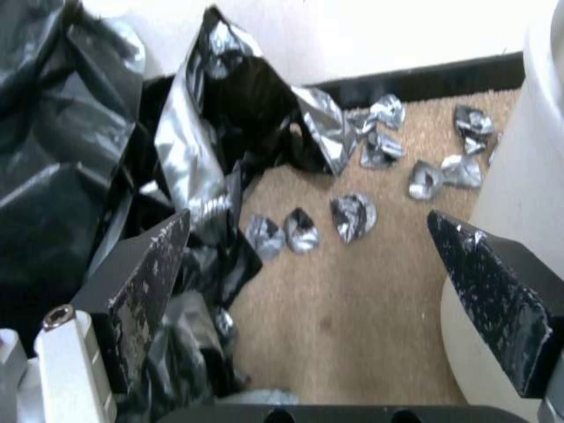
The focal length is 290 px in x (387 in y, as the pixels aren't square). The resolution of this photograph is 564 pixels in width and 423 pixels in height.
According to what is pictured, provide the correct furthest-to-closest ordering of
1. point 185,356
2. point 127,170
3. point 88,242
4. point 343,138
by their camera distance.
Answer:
point 343,138, point 127,170, point 88,242, point 185,356

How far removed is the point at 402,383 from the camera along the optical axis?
1.089 ft

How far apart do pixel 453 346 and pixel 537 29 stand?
241mm

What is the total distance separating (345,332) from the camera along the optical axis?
369 millimetres

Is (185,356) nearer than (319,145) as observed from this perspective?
Yes

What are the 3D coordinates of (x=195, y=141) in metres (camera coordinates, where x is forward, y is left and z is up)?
(0.322, 0.097, 0.059)

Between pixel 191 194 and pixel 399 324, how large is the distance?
0.28m

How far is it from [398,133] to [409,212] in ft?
0.41

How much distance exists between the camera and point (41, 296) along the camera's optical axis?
0.931 feet

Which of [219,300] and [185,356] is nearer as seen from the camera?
[185,356]

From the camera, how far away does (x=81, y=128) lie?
0.32 m

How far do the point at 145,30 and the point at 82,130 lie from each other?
0.671 feet

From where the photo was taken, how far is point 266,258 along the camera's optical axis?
0.43 m

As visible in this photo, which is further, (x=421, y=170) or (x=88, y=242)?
(x=421, y=170)

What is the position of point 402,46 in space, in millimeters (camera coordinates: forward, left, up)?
(470, -199, 204)

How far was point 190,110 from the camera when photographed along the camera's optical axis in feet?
1.06

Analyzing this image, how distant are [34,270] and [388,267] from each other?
41.0 cm

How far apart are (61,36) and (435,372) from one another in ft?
1.64

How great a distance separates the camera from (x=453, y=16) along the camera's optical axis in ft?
1.44

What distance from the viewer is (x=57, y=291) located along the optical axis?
0.29 metres

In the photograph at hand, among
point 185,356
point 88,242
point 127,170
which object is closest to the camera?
point 185,356

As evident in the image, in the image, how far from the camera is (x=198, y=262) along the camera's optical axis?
1.239ft

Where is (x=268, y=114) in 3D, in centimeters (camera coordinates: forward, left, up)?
(42.0, 1.9, 10.6)
